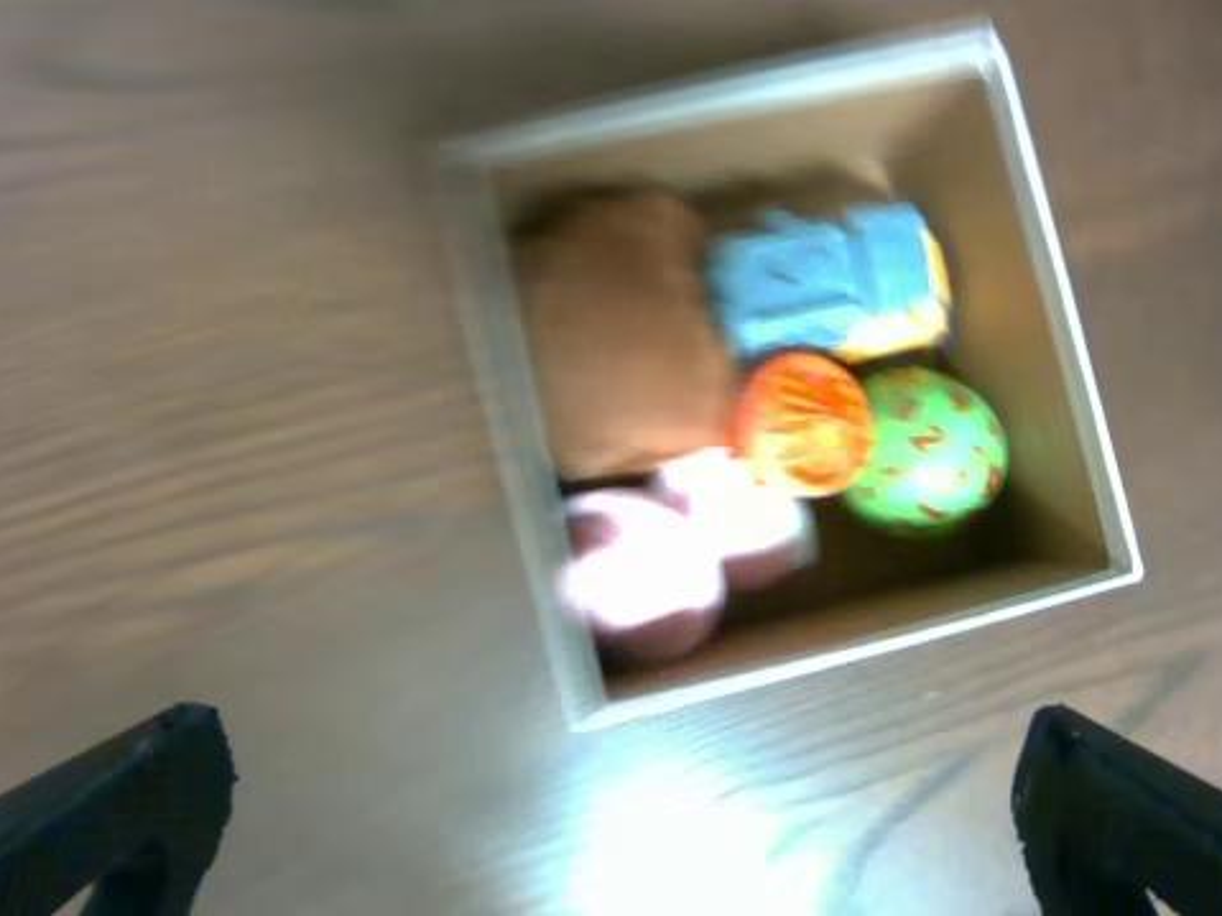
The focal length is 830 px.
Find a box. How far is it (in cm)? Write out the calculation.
Position in the image: (894, 108)
Opposite edges: (709, 78), (856, 659)
Apparent size = √((856 - 709)² + (659 - 78)²) = 599 px
Real size ≈ 20.7 cm
Depth = focal length × real size / apparent size = 830 × 20.7 / 599 = 28.7 cm
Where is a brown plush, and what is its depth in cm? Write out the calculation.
Position in the image: (633, 363)
Opposite edges: (599, 195), (654, 468)
Apparent size = √((654 - 599)² + (468 - 195)²) = 278 px
Real size ≈ 10.3 cm
Depth = focal length × real size / apparent size = 830 × 10.3 / 278 = 30.8 cm
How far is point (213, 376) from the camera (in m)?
0.36
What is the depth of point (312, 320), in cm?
36.8
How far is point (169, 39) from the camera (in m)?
0.37
